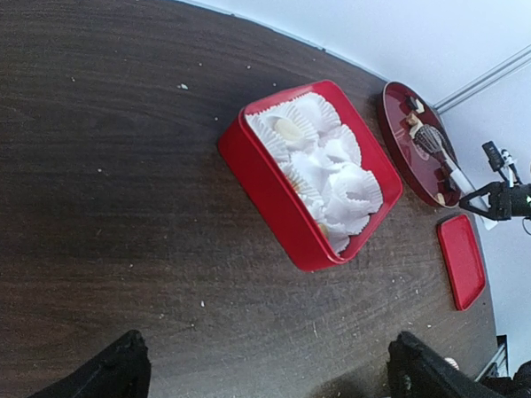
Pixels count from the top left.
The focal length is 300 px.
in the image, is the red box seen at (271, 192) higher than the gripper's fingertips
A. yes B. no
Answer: A
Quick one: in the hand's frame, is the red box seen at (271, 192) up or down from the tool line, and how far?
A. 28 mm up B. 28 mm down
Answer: B
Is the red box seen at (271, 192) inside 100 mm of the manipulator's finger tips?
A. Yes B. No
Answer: B
